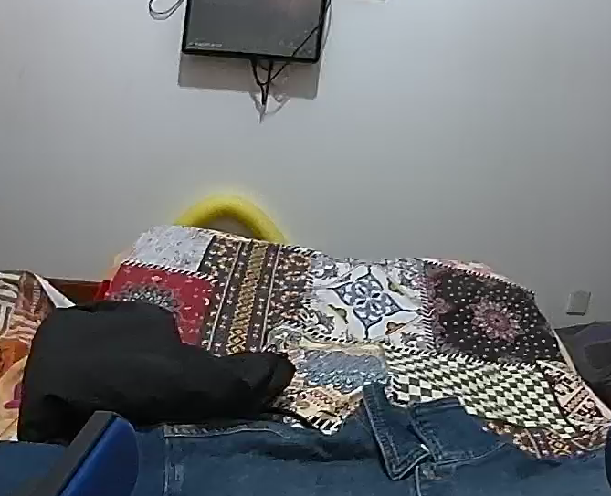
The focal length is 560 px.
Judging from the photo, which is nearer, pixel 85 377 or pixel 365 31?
pixel 85 377

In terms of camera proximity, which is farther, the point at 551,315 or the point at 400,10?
the point at 551,315

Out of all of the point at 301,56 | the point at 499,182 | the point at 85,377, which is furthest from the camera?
the point at 499,182

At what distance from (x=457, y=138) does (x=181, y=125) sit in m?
0.845

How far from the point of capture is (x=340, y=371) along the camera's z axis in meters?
0.667

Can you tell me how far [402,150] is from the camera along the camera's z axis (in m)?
1.680

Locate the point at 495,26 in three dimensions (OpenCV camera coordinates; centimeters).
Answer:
(57.4, -69.6, 157.4)

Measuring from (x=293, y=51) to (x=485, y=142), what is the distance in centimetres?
66.3

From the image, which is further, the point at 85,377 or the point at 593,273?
the point at 593,273

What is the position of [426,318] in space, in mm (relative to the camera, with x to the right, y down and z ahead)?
(196, 115, 894)

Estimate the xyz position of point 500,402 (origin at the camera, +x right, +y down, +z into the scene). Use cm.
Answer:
(26.4, 21.2, 71.3)

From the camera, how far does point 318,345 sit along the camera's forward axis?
30.49 inches

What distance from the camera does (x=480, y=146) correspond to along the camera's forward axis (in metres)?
1.686

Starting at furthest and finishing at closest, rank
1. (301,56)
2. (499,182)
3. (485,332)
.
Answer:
(499,182) > (301,56) > (485,332)

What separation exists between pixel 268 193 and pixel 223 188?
14.0cm

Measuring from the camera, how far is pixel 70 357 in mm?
524

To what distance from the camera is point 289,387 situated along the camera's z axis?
0.642 metres

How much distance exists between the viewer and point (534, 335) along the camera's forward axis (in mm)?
919

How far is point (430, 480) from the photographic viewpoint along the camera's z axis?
0.507 m

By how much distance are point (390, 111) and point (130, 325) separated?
1.224m

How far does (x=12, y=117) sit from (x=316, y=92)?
0.973 m

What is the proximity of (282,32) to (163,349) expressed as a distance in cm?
118.3

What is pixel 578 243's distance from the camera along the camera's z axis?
1.800 metres
